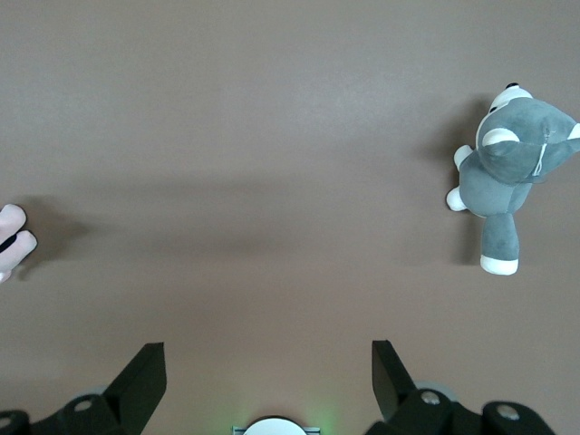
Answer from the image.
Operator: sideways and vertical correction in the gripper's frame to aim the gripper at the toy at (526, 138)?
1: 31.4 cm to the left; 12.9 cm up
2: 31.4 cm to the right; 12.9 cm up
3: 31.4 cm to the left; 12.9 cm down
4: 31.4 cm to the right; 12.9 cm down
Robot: 2
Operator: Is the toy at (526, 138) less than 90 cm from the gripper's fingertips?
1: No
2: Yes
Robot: 2
